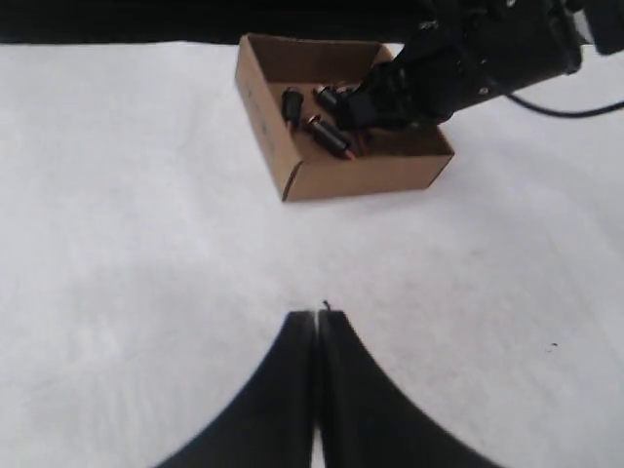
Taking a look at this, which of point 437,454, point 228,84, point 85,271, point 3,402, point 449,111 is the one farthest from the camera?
point 228,84

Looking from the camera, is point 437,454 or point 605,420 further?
point 605,420

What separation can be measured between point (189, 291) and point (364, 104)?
0.664ft

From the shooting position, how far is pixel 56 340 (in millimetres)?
276

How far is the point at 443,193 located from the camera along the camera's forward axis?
44.5 centimetres

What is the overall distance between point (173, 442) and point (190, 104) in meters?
0.272

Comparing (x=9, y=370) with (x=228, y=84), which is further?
(x=228, y=84)

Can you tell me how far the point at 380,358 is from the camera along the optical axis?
328 mm

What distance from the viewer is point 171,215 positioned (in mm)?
347

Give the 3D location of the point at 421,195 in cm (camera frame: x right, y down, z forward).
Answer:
(9.9, -1.6, 43.6)

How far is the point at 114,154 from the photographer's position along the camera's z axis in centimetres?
36.5

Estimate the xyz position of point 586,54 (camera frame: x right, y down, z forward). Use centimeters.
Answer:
(38.2, -22.3, 67.9)

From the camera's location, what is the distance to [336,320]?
0.111m

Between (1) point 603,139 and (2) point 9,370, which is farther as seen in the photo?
(1) point 603,139

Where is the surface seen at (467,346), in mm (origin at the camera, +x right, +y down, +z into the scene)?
(113, 98, 354)

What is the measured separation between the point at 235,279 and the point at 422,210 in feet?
0.601

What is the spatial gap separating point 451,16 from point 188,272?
240 millimetres

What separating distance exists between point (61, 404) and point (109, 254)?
0.094m

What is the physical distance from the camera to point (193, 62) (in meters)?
0.456

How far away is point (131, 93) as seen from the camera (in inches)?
16.12

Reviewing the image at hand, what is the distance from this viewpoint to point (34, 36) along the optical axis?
41.8 centimetres

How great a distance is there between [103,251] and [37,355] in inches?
2.90

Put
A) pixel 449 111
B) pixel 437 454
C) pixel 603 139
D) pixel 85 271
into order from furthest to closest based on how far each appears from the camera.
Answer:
pixel 603 139 → pixel 449 111 → pixel 85 271 → pixel 437 454
